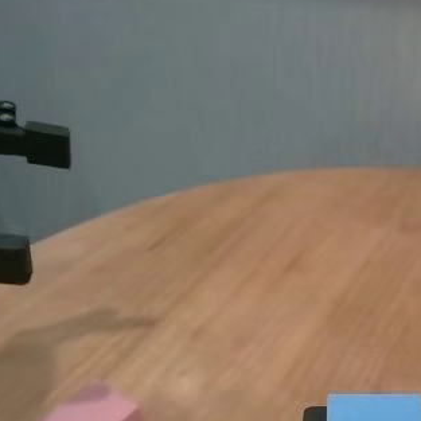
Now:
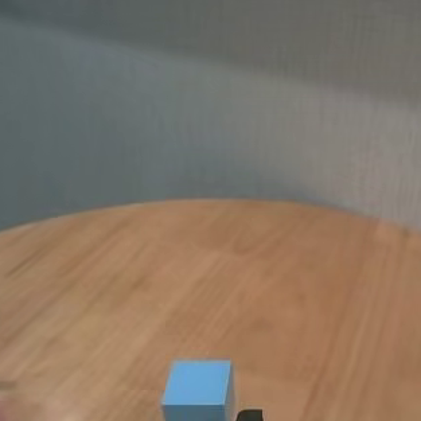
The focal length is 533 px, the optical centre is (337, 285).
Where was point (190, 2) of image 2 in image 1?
out of view
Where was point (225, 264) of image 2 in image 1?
[392, 245]
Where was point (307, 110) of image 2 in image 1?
out of view
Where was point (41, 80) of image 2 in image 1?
[182, 42]
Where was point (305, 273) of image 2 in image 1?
out of view
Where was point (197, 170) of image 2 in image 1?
[346, 136]
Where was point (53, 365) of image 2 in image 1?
[200, 361]
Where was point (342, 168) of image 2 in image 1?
out of view
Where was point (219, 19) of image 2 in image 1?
out of view
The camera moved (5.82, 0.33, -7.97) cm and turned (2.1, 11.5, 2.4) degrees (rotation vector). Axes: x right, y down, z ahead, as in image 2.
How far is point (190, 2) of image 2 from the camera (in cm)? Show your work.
Same point in image 1: out of view, so can't triangulate
Estimated depth ≈ 52.0 cm
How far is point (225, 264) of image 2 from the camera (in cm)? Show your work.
Same point in image 1: (392, 245)
Lens distortion: small
With the camera's turn undone = (392, 245) rotated by (-2.1, -11.5, -2.4) degrees = (283, 265)
Parallax in x = 283 - 225 = 58 px
Pixels from centre = 283 - 337 = -54 px
Depth = (focal length * move right - pixels from centre * move ahead) / parallax = (533 * 5.82 - (-54) * (-7.97)) / 58 = (3102.06 - 430.38) / 58 = 2671.68 / 58 = 46.1 cm
